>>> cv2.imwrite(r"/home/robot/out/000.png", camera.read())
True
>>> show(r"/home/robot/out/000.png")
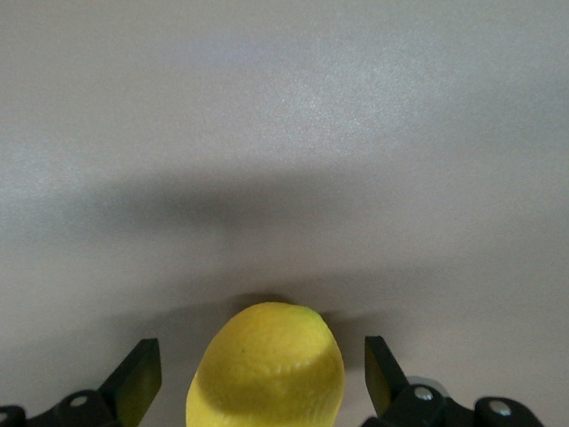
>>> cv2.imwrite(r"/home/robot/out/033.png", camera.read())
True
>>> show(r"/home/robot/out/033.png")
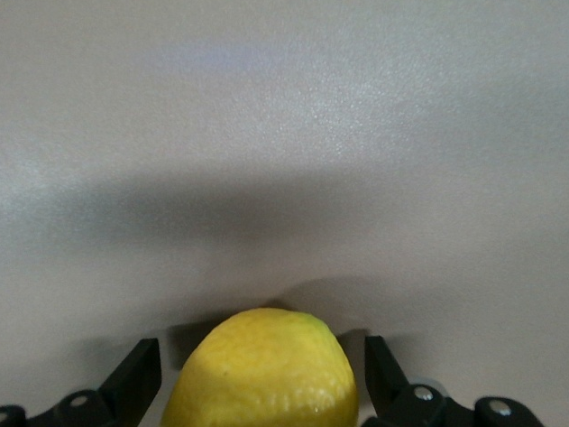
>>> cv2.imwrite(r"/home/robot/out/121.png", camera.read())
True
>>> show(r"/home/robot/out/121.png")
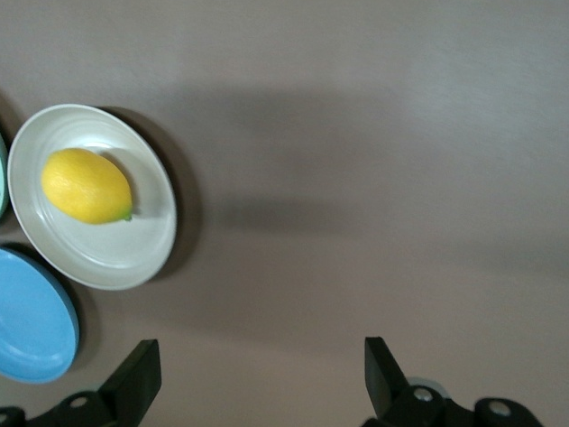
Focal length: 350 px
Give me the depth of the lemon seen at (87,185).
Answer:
approximately 32 centimeters
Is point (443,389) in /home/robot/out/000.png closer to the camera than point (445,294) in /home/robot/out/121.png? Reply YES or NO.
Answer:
YES
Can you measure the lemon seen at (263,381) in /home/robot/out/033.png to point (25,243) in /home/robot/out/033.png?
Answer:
approximately 11 centimeters
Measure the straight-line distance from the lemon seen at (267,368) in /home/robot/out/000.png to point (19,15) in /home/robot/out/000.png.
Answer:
approximately 18 centimeters
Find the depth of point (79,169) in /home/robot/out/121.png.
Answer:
approximately 32 centimeters
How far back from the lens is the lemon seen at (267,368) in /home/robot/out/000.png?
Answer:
approximately 13 centimeters
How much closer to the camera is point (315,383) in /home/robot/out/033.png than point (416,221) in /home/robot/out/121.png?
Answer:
20 centimeters
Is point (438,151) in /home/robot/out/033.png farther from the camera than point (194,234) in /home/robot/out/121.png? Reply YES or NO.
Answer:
NO
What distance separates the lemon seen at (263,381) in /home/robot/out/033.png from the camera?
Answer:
approximately 11 centimeters
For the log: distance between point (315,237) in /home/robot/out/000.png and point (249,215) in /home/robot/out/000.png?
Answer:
approximately 3 centimeters
